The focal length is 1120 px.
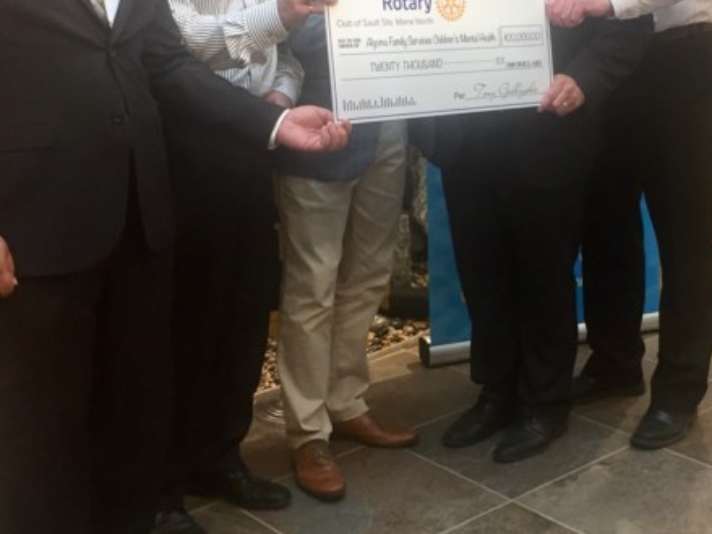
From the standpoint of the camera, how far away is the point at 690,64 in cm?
304

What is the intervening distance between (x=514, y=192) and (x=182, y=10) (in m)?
1.02

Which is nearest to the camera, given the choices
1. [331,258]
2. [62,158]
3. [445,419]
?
[62,158]

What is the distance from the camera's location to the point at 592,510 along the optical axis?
2.89 metres

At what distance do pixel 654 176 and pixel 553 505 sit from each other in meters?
0.96

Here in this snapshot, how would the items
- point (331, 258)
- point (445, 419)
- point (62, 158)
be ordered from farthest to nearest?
point (445, 419) > point (331, 258) > point (62, 158)

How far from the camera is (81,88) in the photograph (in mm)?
1979

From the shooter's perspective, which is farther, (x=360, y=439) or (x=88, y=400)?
(x=360, y=439)

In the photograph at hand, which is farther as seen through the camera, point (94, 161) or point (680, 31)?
point (680, 31)

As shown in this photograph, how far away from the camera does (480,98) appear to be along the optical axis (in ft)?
9.23

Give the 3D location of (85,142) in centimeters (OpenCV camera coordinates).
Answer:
(-49, -23, 199)

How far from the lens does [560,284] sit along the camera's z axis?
3.10 meters

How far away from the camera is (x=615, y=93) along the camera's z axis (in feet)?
10.2

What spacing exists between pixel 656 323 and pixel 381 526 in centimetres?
188

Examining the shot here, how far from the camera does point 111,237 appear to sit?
2.06 meters

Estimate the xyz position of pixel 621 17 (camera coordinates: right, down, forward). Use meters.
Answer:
(0.69, -0.65, 2.88)

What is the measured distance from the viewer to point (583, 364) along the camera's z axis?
385 cm

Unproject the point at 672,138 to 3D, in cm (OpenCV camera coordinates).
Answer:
(87, -35, 309)

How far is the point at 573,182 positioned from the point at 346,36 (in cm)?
78

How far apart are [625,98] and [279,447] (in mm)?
1410

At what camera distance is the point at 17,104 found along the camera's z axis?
6.31 feet

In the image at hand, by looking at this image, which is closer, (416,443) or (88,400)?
(88,400)

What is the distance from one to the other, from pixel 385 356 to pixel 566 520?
4.41 feet
